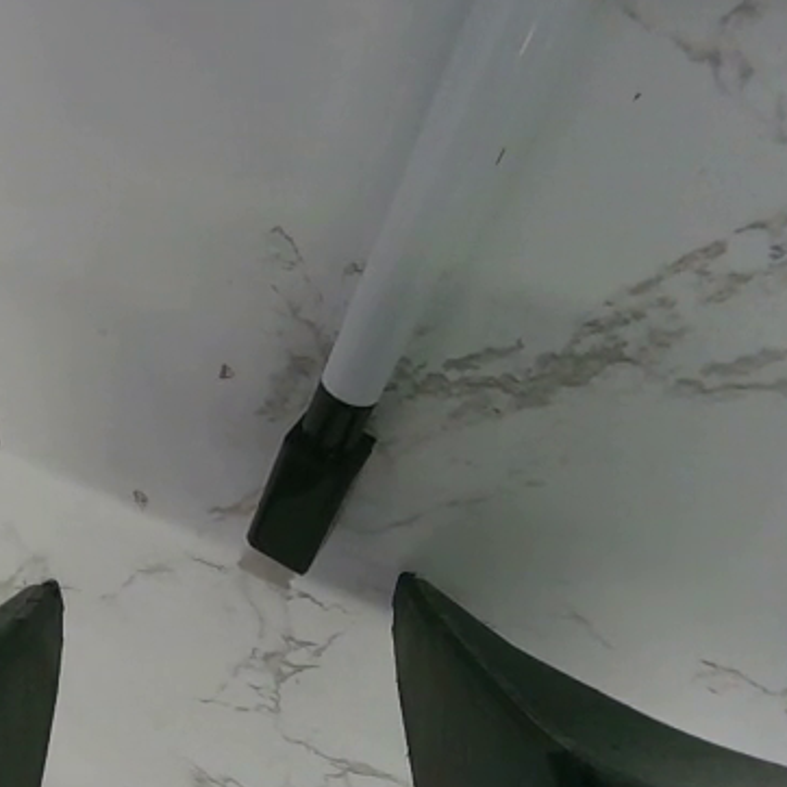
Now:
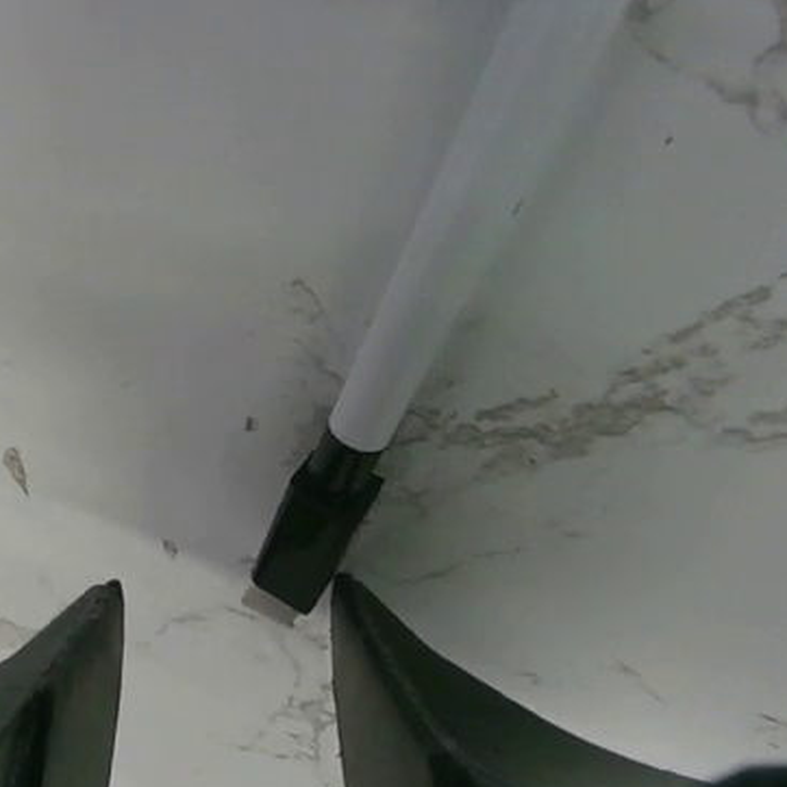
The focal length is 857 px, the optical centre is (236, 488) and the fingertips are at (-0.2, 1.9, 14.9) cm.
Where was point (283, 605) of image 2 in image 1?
[278, 565]
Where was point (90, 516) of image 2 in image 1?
[60, 468]
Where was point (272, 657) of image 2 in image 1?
[238, 608]
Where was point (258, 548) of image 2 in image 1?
[253, 508]
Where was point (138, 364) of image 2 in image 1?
[116, 310]
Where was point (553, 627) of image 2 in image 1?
[512, 576]
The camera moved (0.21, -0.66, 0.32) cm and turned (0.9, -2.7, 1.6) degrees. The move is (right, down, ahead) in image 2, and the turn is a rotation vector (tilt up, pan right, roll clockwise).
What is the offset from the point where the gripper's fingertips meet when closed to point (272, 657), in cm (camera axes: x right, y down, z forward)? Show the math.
Same point in image 1: (238, 608)
Lens distortion: small
With the camera's turn undone = (238, 608) rotated by (-0.9, 2.7, -1.6) degrees = (282, 621)
Shift in y = 621 - 657 = -36 px
Pixels from centre = 621 - 488 = 133 px
Depth = (focal length · move down - pixels from centre · move ahead) / shift = (857 · (-0.66) - 133 · 0.32) / (-36) = (-565.62 - 42.56) / (-36) = -608.18 / (-36) = 16.9 cm
Right of the camera = (x - centre x) · depth / focal length = (272 - 236) · 16.9 / 857 = 0.7 cm
Down from the camera = (y - centre y) · depth / focal length = (657 - 488) · 16.9 / 857 = 3.3 cm
Offset = (right, down, depth) - fingertips = (0.7, 3.3, 16.9) - (-0.2, 1.9, 14.9) = (0.9, 1.4, 2.0) cm
Would the fingertips close on that exact spot? no
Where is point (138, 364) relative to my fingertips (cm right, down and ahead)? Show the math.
Same point in image 1: (116, 310)
Lens distortion: small
With the camera's turn undone = (116, 310) rotated by (-0.9, 2.7, -1.6) degrees = (153, 328)
Shift in y = 328 - 364 = -36 px
Pixels from centre = 328 - 488 = -160 px
Depth = (focal length · move down - pixels from centre · move ahead) / shift = (857 · (-0.66) - (-160) · 0.32) / (-36) = (-565.62 - (-51.2)) / (-36) = -514.42 / (-36) = 14.3 cm
Right of the camera = (x - centre x) · depth / focal length = (138 - 236) · 14.3 / 857 = -1.6 cm
Down from the camera = (y - centre y) · depth / focal length = (364 - 488) · 14.3 / 857 = -2.1 cm
Offset = (right, down, depth) - fingertips = (-1.6, -2.1, 14.3) - (-0.2, 1.9, 14.9) = (-1.4, -4.0, -0.6) cm
Would the fingertips close on that exact spot? no
